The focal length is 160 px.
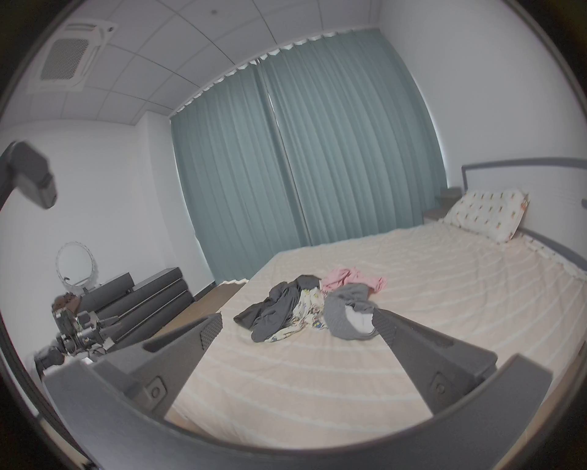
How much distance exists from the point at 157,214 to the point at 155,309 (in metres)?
1.213

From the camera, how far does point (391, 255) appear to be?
0.864 meters

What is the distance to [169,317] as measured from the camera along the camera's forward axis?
4.829 feet

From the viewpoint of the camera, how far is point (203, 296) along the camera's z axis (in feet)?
6.787

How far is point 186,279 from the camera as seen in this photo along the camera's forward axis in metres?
1.871

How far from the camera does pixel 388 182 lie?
4.693 feet

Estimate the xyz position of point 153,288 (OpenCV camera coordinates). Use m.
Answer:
(-1.627, 0.610, 1.403)

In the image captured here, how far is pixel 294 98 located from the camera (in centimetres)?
141.4

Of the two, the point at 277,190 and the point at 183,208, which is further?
the point at 183,208

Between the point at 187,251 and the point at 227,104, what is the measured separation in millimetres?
2058

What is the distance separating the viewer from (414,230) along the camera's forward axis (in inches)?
43.81

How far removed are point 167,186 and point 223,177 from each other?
88.2 cm

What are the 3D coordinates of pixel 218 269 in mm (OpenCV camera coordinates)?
(-1143, 515, 2254)

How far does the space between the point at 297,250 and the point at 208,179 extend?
153.5 centimetres

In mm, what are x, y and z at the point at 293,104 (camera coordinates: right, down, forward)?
(8, -1434, 1436)

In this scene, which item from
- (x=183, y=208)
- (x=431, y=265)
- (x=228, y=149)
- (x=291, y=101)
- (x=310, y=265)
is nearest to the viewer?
(x=431, y=265)

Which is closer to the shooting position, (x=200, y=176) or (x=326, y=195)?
(x=326, y=195)

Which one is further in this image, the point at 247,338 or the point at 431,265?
the point at 431,265

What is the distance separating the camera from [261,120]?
1561 mm

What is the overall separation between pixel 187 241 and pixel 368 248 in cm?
226.8

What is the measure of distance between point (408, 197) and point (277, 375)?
1826 mm

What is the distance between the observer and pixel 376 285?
1.936ft

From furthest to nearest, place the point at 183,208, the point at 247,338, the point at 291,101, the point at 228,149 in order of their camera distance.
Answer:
1. the point at 183,208
2. the point at 228,149
3. the point at 291,101
4. the point at 247,338
